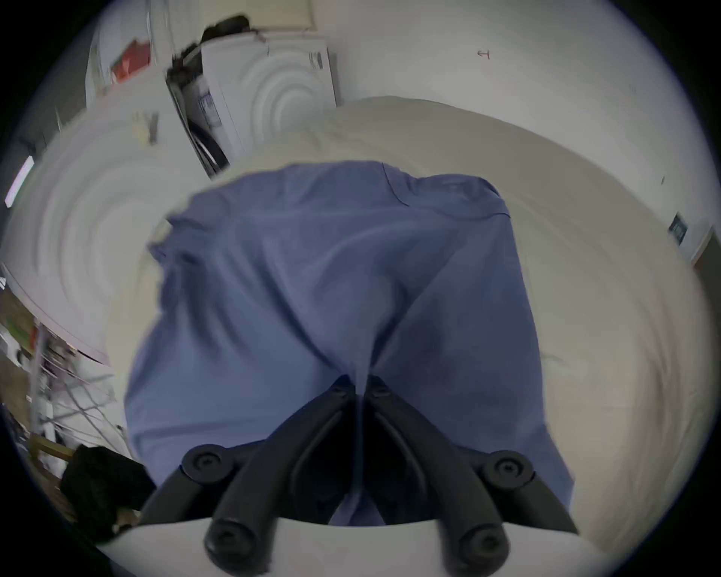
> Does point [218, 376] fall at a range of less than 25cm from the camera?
Yes
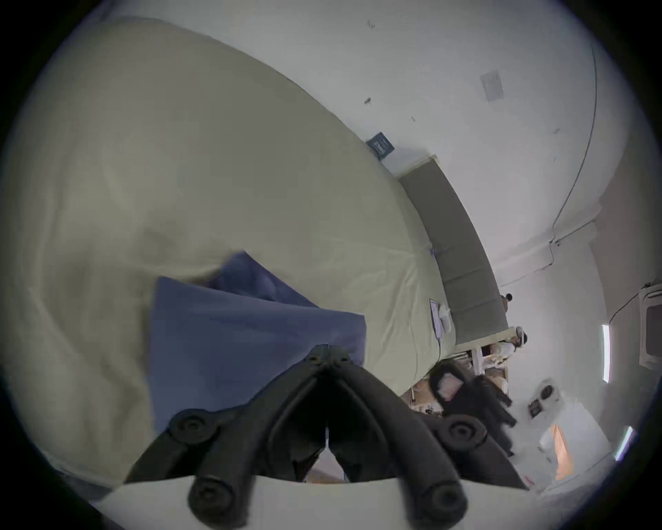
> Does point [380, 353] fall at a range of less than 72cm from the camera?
Yes
